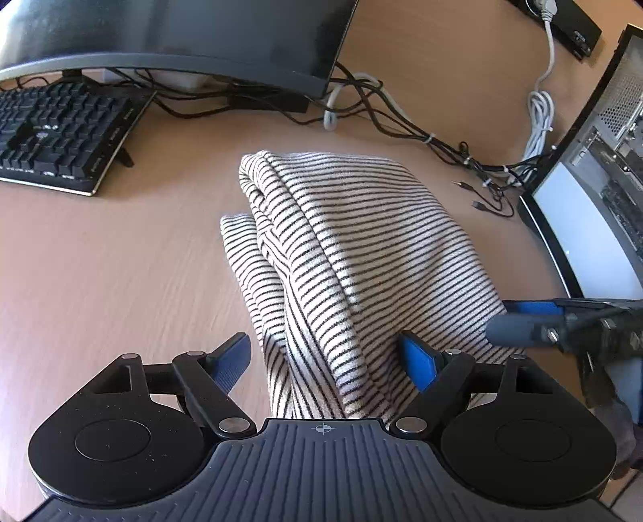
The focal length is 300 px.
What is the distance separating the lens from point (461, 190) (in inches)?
15.17

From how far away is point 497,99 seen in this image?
0.359m

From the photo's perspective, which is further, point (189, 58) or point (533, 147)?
point (533, 147)

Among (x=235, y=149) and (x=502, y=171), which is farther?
(x=502, y=171)

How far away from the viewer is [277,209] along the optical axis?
133mm

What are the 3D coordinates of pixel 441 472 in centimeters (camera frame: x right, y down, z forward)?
(2.2, 4.0, 4.3)

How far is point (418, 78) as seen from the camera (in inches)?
14.16

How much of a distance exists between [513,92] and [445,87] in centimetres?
11.8

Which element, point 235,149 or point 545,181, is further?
point 545,181

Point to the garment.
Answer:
(361, 249)

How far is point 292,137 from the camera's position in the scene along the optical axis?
1.108 feet

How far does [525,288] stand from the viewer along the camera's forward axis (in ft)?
0.995

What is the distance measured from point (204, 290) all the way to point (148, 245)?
61mm

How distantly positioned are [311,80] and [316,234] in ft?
0.508

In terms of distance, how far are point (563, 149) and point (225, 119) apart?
1.610 feet

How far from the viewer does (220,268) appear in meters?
0.205

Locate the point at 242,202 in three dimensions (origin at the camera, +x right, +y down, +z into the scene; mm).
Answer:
(-72, -52, 250)

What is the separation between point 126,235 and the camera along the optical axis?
7.71 inches

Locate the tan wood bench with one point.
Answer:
(100, 281)
